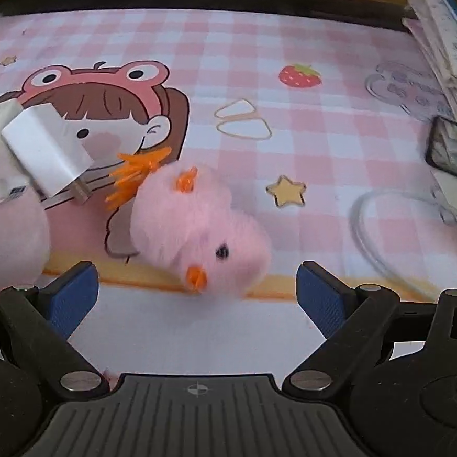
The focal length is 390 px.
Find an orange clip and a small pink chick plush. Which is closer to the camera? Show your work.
Orange clip: at (138, 175), depth ≈ 20.8 cm
Small pink chick plush: at (204, 230), depth ≈ 17.3 cm
Compare the depths: 17.3 < 20.8
Closer: small pink chick plush
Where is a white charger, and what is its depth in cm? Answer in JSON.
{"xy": [47, 151], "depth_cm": 20.9}
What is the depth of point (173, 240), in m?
0.176
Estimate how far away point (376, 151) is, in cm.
26.6
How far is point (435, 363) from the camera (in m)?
0.055
